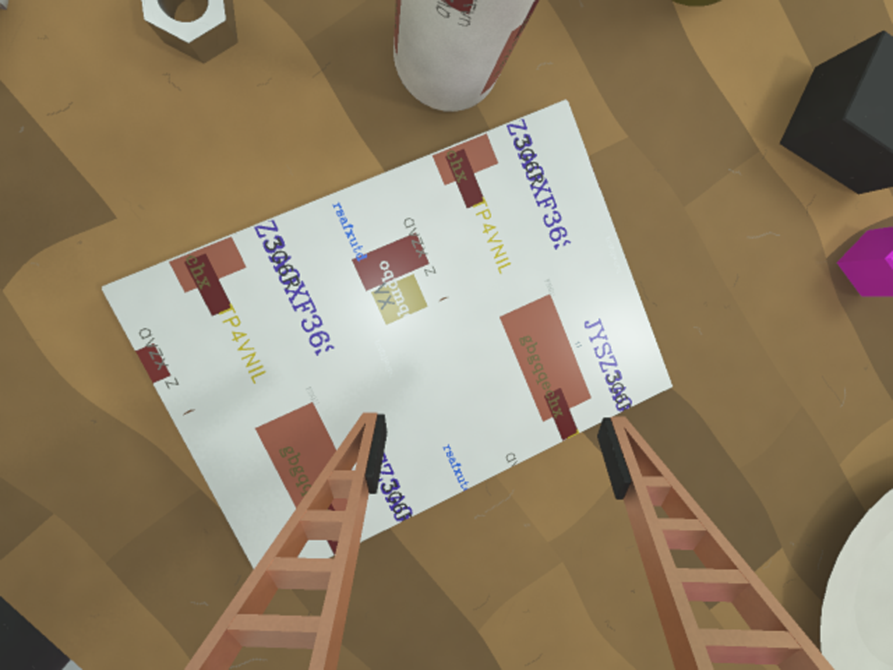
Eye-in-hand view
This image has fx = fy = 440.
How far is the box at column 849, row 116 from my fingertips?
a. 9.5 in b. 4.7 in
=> a
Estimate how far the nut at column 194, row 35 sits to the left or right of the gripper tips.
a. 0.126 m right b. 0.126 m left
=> b
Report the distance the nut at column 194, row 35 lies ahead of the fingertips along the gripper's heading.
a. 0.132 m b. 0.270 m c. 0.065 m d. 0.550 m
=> a
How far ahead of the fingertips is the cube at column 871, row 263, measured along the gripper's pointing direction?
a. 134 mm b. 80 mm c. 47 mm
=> a
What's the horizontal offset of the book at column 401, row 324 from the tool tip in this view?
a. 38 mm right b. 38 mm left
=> b
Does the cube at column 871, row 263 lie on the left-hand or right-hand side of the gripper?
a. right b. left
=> a
